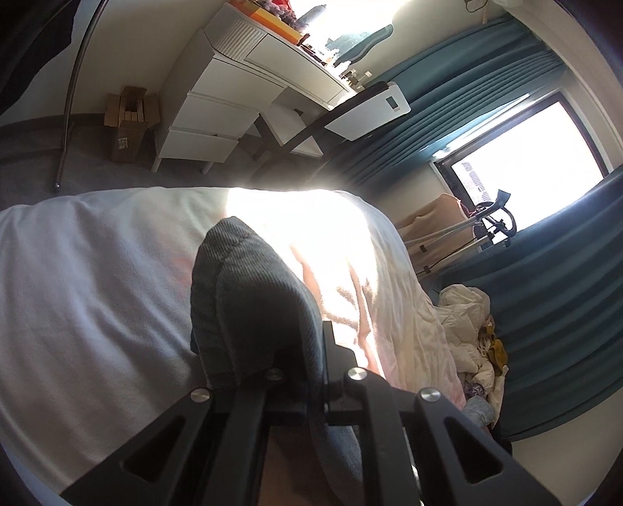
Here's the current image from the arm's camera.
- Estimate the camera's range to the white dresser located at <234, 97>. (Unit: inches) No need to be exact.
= 26
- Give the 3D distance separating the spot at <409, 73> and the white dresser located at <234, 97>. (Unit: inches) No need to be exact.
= 49
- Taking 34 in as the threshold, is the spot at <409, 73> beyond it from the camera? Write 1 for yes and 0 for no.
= 1
